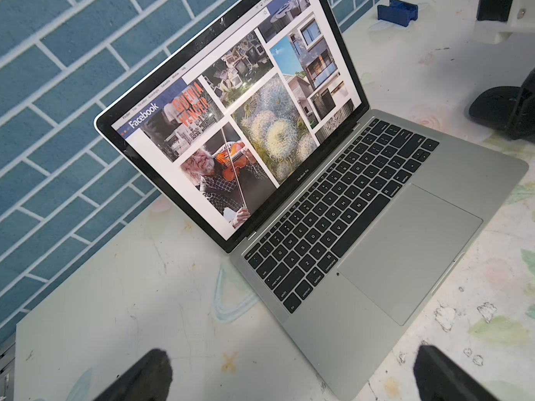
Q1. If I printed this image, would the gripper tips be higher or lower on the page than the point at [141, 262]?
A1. lower

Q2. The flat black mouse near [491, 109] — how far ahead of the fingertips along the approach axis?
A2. roughly 0.275 m

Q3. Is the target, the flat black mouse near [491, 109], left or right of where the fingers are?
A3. right

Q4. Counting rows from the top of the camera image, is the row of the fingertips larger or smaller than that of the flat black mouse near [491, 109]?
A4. larger

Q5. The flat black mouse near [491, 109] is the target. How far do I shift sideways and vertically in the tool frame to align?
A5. right: 0.247 m and up: 0.040 m

